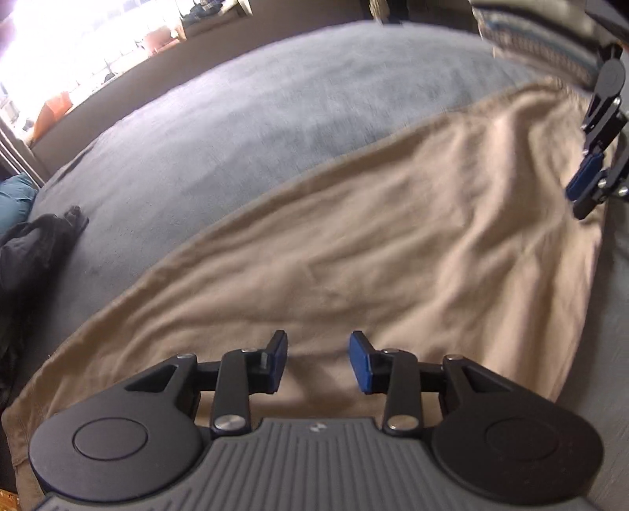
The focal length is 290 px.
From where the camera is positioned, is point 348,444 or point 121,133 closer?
point 348,444

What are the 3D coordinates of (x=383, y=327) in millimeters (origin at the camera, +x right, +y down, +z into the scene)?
(38, 34, 162)

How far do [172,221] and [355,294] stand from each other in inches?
7.55

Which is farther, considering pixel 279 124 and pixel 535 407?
pixel 279 124

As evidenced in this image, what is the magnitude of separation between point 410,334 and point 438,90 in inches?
13.88

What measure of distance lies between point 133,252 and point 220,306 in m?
0.143

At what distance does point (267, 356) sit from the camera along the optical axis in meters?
0.101

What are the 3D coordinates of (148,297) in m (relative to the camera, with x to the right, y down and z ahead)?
(-0.126, 0.022, 0.193)

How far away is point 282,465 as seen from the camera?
46 mm

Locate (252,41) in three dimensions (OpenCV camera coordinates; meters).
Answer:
(-0.338, -1.182, 1.170)

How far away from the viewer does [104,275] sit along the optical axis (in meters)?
0.243

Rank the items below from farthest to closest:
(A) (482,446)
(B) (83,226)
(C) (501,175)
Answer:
(B) (83,226), (C) (501,175), (A) (482,446)

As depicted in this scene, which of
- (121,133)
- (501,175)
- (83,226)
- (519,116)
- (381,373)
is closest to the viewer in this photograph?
(381,373)

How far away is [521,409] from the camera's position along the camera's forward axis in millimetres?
53

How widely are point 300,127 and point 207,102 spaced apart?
0.290m

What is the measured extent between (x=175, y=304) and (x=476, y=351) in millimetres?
193

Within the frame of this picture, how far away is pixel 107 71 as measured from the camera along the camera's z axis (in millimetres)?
1159

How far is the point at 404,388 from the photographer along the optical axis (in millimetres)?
75

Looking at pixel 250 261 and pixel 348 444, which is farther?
pixel 250 261

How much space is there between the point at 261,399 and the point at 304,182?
6.48 inches

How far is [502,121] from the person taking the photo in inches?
10.26

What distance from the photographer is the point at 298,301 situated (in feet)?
0.585

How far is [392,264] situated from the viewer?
0.184 metres
